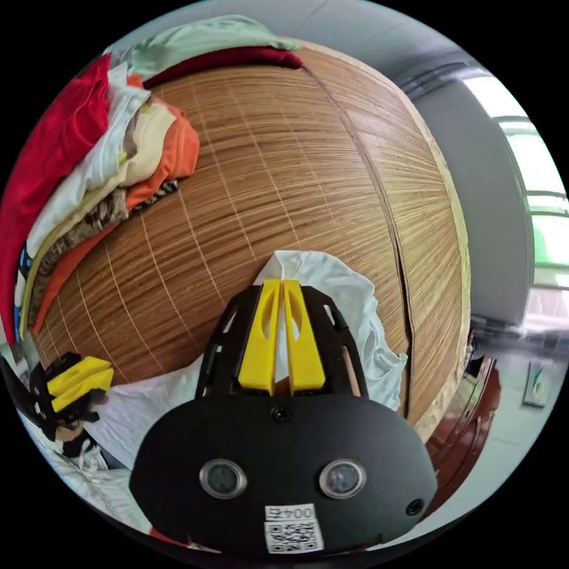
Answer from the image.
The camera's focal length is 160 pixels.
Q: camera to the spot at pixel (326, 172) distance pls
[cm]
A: ~21.1cm.
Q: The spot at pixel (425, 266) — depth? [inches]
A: ~13.3in.
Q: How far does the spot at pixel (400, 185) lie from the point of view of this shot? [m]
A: ~0.279m.
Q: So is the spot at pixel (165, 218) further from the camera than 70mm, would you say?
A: Yes.
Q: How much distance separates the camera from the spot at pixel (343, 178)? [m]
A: ~0.222m.
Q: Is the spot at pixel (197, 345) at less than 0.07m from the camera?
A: No.
